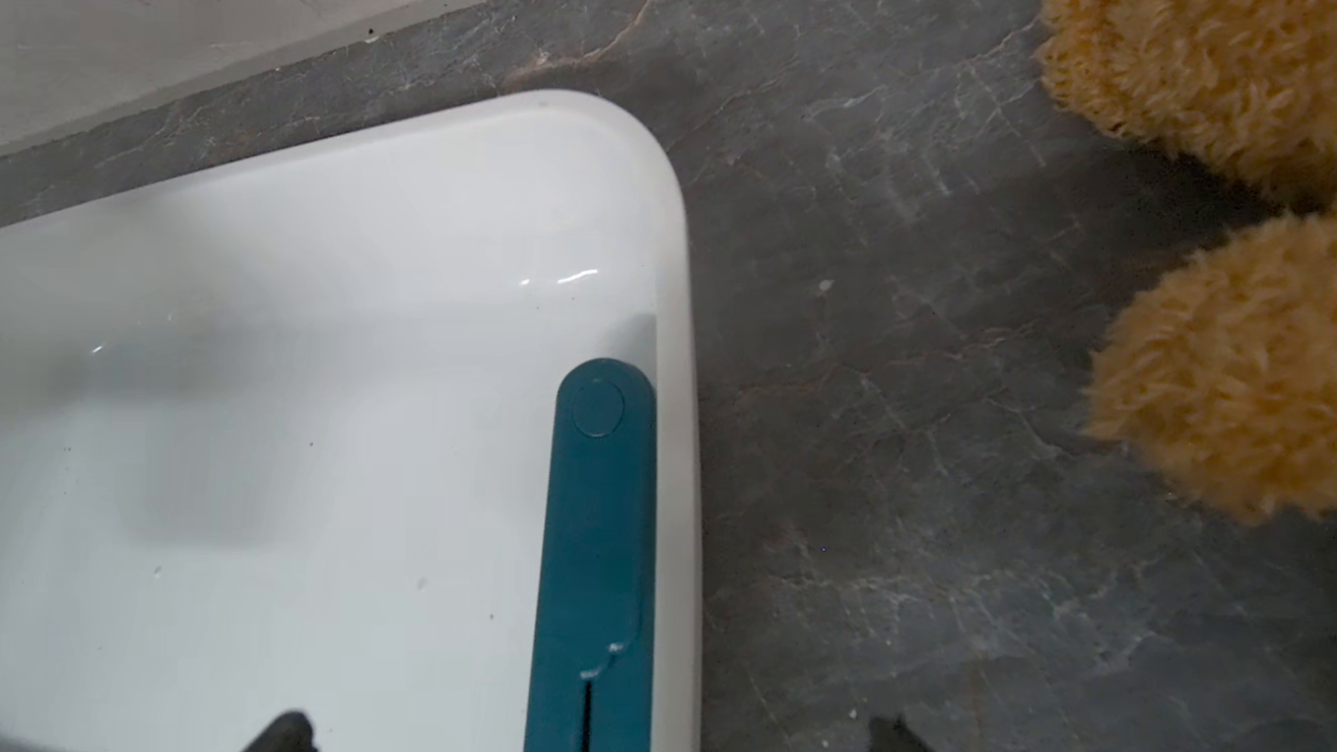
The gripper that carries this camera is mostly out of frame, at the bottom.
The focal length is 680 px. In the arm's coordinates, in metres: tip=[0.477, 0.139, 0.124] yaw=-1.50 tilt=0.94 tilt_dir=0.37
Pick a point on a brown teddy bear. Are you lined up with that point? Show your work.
Brown teddy bear: at (1326, 16)
Spot straight below the gripper: (674, 732)
Offset right in the picture ~ 0.135 m
Offset up in the picture ~ 0.120 m
Picture right, in the arm's axes = (cos(yaw), sin(yaw)) = (cos(-1.50), sin(-1.50)) = (0.071, -0.997)
Picture up, in the arm's axes = (-sin(yaw), cos(yaw)) = (0.997, 0.071)
Move = offset right * picture right + offset up * picture up = 0.135 * (0.071, -0.997) + 0.120 * (0.997, 0.071) = (0.129, -0.126) m
Target = tip + move = (0.477, 0.139) + (0.129, -0.126) = (0.606, 0.013) m
Distance to move = sqrt(0.129**2 + (-0.126)**2) = 0.180 m
Lined up (within 0.02 m)? 0.180 >= 0.02, so no
